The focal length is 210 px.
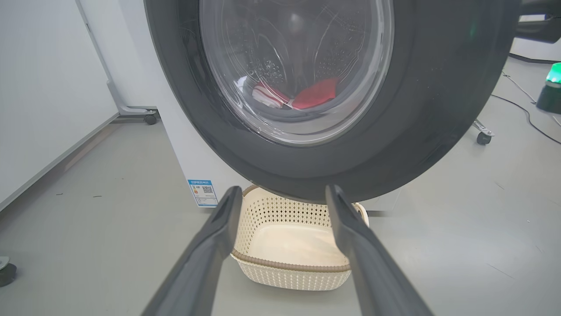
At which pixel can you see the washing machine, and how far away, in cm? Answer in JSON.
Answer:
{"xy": [184, 145], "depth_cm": 52.2}

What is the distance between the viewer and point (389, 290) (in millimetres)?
58

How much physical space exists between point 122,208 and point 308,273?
2.195 ft

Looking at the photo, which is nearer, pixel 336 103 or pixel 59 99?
pixel 336 103

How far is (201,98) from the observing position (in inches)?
16.70

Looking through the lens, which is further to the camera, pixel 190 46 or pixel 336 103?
pixel 336 103

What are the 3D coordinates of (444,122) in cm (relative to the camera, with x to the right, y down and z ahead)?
(16.5, -4.8, 21.5)

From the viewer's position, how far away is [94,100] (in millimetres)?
970

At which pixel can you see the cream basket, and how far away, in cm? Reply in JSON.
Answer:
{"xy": [293, 277], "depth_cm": 41.7}

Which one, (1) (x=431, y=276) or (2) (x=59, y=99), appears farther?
(2) (x=59, y=99)

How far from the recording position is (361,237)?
75 millimetres

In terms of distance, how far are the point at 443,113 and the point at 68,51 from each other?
1.28 metres

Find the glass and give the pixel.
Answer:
(315, 94)

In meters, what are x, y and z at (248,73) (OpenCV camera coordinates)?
(-0.072, -0.208, 0.459)

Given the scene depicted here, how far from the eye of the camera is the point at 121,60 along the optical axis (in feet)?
3.23

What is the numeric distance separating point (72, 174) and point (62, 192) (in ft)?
0.40

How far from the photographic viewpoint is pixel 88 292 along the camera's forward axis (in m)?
0.49

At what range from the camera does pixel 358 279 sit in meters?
0.07

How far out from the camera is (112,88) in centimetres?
105.8

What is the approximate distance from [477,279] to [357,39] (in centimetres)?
61.8
